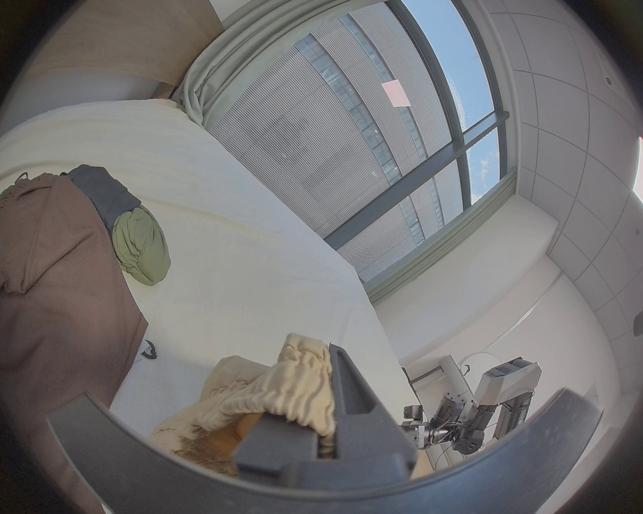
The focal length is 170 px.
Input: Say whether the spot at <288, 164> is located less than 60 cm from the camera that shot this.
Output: No.
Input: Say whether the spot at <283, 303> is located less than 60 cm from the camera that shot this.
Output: Yes.
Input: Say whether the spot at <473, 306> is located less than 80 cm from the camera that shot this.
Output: No.
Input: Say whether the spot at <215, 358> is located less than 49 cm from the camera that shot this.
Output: Yes.
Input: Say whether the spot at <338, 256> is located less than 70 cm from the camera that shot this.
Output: No.
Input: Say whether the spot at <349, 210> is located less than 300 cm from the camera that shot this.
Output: Yes.
